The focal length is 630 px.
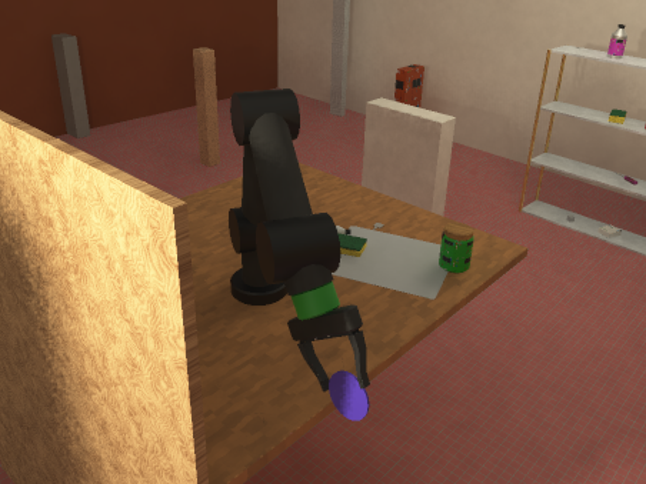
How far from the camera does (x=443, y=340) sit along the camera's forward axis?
94.23 inches

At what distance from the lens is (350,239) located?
1698 mm

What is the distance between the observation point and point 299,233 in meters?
1.00

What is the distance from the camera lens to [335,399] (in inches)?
42.45

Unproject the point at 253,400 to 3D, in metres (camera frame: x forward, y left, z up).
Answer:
(1.191, 0.129, -0.296)

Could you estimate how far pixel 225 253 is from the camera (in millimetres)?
1666

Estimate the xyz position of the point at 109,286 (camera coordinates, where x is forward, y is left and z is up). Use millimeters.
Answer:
(926, 310, -64)

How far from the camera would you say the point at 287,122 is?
1.21m

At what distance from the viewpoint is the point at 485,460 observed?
1.89 meters

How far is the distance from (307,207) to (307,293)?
0.15 m

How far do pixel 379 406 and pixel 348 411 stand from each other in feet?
3.48

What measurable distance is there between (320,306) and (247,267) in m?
0.46

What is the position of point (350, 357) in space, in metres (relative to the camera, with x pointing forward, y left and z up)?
(1.304, -0.058, -0.238)

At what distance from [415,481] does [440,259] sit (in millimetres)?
676

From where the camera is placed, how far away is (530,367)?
2265 millimetres

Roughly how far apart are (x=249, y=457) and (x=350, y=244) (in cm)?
72.1

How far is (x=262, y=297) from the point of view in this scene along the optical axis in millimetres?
1445

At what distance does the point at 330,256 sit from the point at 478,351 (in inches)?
58.41
